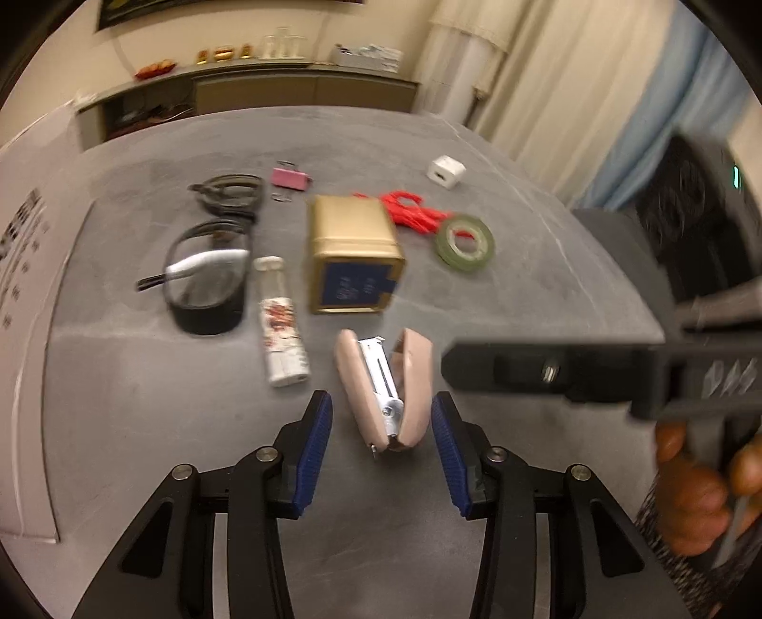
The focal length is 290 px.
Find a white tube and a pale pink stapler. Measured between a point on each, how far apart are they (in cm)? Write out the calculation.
White tube: pixel (281, 334), depth: about 14.1 cm
Pale pink stapler: pixel (381, 386), depth: about 12.3 cm
Difference in the image plane: about 5.4 cm
Depth difference = 14.1 - 12.3 = 1.8 cm
Distance = sqrt(difference in the image plane^2 + depth difference^2) = sqrt(5.4^2 + 1.8^2) = 5.7 cm
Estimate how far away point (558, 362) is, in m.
0.077
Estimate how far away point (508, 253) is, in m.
0.260
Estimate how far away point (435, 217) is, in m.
0.238
